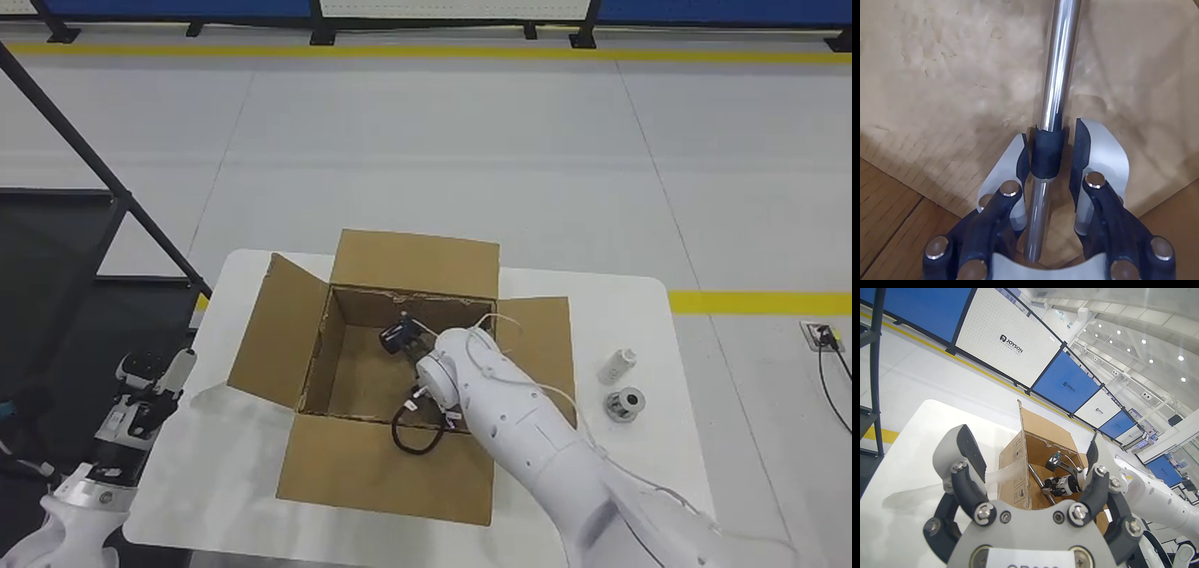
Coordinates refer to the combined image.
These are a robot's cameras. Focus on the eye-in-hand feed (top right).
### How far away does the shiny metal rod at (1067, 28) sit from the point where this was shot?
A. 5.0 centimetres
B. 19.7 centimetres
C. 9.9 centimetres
C

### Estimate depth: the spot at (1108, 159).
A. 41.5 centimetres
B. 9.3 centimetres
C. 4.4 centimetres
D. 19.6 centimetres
B

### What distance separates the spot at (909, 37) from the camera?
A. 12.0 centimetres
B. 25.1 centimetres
A

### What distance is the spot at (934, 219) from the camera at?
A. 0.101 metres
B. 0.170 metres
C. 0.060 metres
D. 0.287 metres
B

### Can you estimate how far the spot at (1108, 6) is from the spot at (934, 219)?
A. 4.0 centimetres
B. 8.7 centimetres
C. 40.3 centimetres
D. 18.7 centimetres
D

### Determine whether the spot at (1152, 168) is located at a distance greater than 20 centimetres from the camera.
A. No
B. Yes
A

